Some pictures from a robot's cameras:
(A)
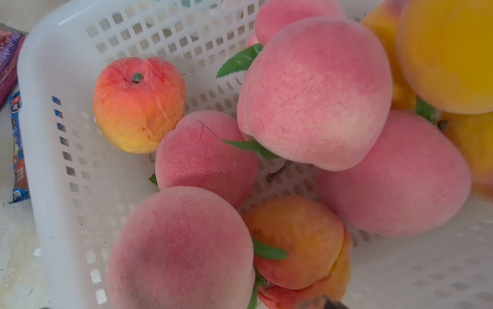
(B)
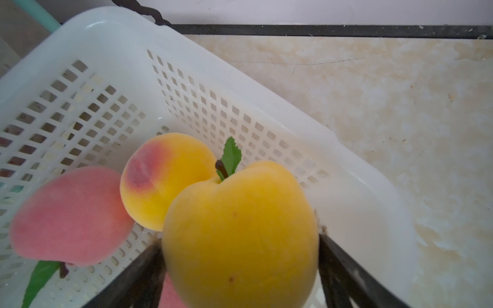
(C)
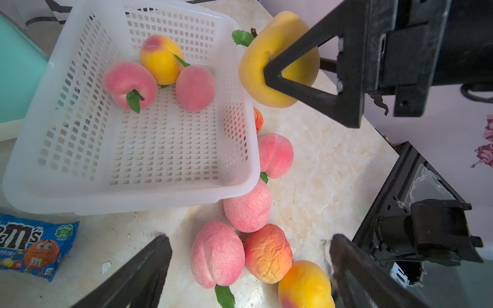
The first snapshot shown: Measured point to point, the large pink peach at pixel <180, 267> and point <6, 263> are 22.4 centimetres apart.
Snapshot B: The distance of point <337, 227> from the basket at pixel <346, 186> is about 3.2 centimetres.
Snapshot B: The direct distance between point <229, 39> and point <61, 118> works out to 21.3 centimetres.
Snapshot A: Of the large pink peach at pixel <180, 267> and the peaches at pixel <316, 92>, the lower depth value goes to the large pink peach.
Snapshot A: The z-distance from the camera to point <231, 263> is 12.8 centimetres.
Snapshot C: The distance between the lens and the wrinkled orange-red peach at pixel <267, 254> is 24.3 centimetres.
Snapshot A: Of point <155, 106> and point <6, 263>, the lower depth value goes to point <155, 106>.
